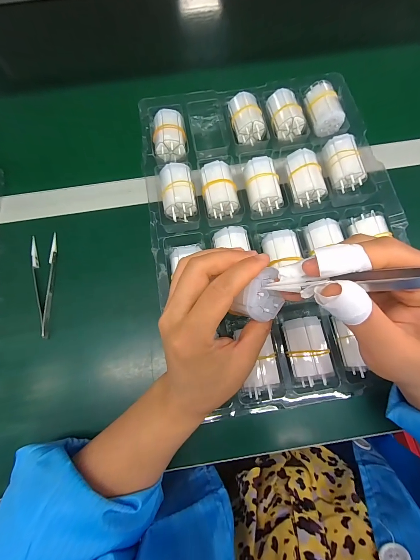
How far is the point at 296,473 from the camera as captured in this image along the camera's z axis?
260 mm

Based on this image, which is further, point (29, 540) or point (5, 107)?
point (5, 107)

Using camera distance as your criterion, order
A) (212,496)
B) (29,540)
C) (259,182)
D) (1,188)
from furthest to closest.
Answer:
1. (1,188)
2. (259,182)
3. (212,496)
4. (29,540)

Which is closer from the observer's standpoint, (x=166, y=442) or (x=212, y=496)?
(x=166, y=442)

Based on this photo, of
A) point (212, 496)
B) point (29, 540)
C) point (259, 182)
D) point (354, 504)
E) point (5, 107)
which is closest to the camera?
point (29, 540)

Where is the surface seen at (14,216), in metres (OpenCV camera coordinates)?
(-0.264, -0.086, 0.362)

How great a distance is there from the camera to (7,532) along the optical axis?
0.627ft

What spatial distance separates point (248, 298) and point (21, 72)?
1436 millimetres

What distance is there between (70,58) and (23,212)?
1100 millimetres

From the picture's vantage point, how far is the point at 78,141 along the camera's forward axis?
1286 mm

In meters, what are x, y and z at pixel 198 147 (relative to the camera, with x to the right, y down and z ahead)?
(-0.016, -0.187, 0.371)

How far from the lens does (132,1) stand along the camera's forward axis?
1048mm

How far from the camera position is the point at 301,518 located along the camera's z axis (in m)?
0.216

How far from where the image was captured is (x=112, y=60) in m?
1.158

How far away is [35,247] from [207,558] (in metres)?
0.347

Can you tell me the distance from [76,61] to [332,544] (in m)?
1.548

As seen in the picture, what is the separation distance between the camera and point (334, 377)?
10.03 inches

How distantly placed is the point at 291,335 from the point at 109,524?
20.5cm

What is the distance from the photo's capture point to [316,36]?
117.9 centimetres

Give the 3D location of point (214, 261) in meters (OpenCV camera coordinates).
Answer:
(0.003, -0.013, 0.184)

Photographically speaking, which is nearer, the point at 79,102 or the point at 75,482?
the point at 75,482

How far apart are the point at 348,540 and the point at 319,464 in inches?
2.96

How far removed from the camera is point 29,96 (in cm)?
117.7
